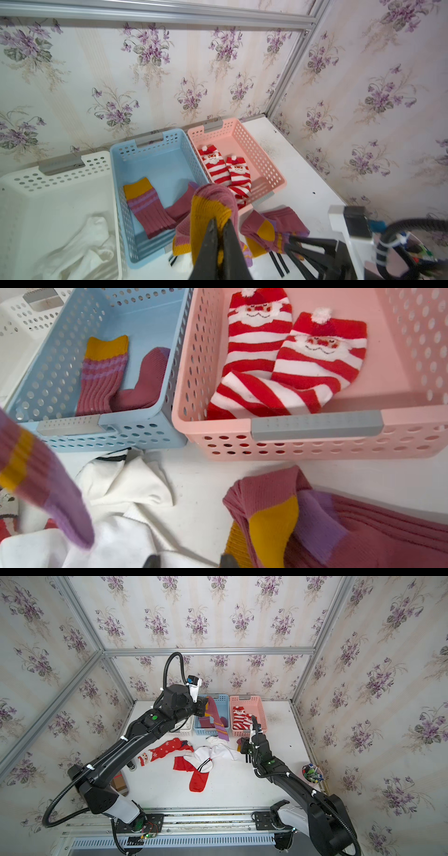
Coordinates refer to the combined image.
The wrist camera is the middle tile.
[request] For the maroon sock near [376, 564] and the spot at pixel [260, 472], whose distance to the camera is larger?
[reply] spot at pixel [260, 472]
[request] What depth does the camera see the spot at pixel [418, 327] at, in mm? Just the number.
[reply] 262
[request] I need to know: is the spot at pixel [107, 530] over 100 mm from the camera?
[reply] Yes.
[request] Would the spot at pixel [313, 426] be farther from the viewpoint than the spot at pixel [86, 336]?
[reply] No.
